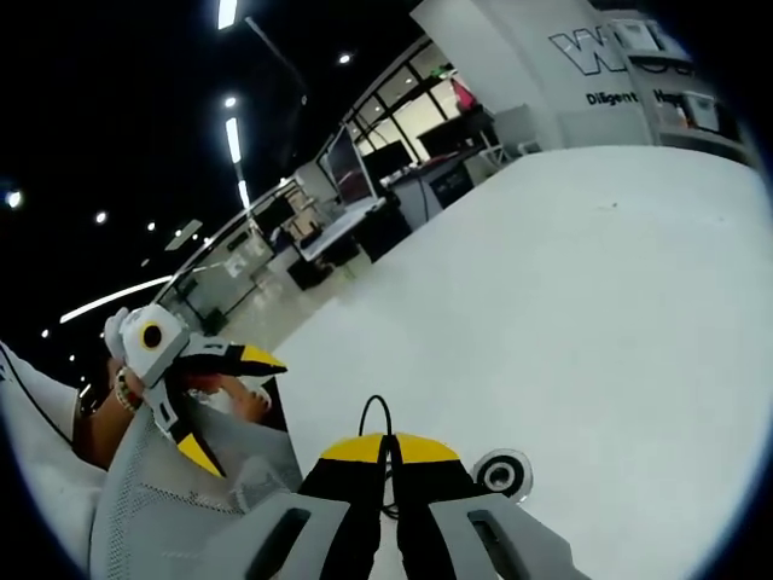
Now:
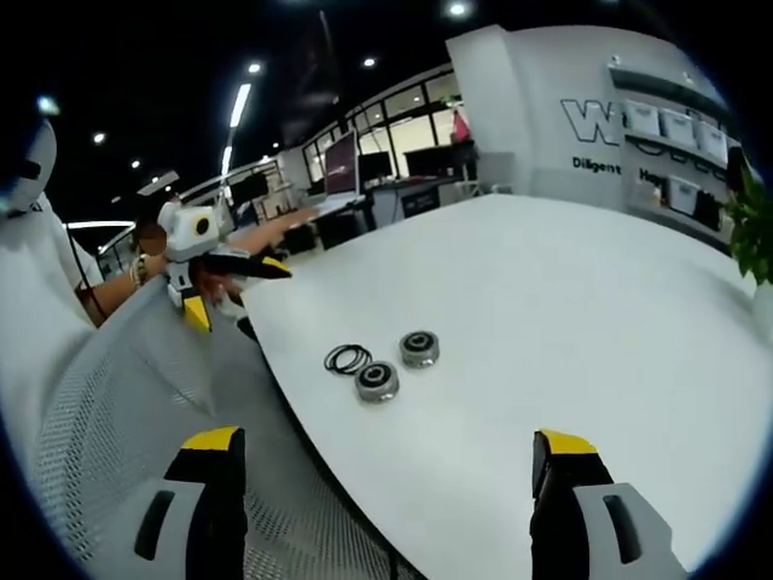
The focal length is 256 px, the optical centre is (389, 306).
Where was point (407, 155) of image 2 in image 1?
[421, 138]
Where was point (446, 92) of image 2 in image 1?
[434, 64]
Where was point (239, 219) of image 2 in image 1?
[275, 245]
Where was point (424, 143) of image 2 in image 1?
[433, 121]
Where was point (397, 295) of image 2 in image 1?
[454, 350]
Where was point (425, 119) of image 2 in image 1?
[425, 97]
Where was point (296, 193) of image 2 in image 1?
[324, 206]
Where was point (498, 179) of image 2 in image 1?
[521, 137]
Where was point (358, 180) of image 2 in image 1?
[370, 183]
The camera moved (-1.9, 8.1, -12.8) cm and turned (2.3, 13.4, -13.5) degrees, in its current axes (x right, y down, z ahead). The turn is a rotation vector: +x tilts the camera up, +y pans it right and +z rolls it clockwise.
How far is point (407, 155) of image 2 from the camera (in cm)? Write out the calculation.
In image 1: (421, 138)
Lens distortion: too large to triangulate
Estimated depth ≈ 304.6 cm
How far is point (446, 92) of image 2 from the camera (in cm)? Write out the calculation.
In image 1: (434, 64)
Lens distortion: too large to triangulate
Estimated depth ≈ 230.1 cm
